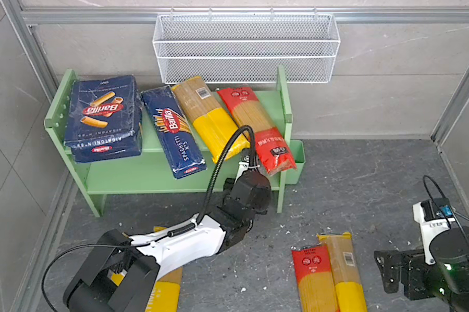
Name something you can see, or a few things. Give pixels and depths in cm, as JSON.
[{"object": "white wire mesh basket", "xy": [183, 55], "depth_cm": 95.2}]
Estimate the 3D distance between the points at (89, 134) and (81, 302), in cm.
38.4
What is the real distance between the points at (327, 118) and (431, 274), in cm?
73.7
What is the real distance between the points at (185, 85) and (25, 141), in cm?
45.1
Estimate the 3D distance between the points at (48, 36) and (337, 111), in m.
0.846
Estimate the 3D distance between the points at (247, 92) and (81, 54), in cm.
47.6
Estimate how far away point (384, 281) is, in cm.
58.1
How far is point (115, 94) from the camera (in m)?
0.850
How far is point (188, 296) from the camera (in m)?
0.903
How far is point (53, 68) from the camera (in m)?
1.062
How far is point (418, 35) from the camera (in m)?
0.993
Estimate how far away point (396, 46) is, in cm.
101.8
